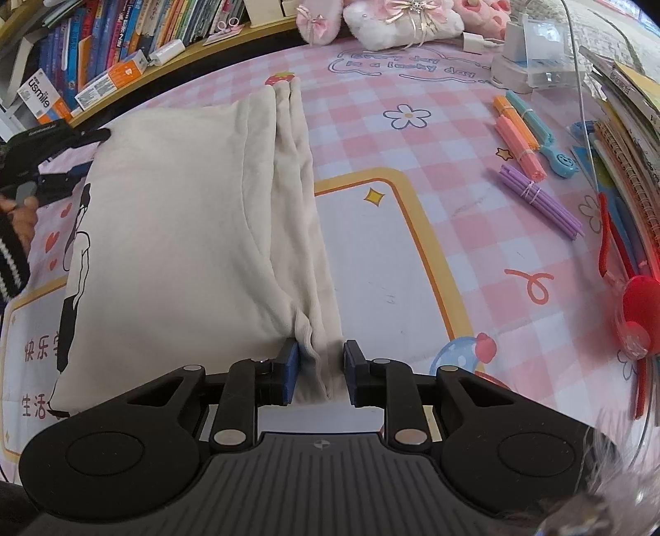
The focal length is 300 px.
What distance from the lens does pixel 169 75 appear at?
1.300 feet

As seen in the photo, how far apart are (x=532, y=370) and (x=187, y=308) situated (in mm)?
206

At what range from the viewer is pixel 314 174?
0.752 feet

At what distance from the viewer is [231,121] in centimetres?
23.6

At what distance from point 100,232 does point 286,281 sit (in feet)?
0.572

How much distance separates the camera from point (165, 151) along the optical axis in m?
0.241

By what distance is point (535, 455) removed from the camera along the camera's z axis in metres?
0.043

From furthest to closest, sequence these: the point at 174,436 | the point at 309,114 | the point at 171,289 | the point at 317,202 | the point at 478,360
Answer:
the point at 309,114 → the point at 317,202 → the point at 171,289 → the point at 478,360 → the point at 174,436

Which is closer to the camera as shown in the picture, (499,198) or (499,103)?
(499,198)

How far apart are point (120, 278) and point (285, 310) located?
127mm

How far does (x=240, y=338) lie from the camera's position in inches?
6.23

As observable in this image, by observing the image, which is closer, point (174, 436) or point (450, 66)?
point (174, 436)

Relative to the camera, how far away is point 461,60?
289 millimetres

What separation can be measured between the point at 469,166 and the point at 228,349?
21.5 centimetres

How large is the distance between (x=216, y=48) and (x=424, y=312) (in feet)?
1.572

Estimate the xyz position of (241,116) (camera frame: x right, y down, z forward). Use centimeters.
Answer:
(-6.7, -13.5, 23.4)

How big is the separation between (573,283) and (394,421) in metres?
0.182

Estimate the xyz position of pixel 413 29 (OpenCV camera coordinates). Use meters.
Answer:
(0.117, -0.302, 0.277)

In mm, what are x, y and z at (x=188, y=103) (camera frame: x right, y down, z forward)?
(-177, -233, 346)

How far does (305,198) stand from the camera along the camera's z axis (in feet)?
0.639

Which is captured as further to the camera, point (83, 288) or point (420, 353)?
point (83, 288)

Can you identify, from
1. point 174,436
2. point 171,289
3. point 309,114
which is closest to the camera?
point 174,436

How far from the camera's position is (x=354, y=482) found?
0.149 feet
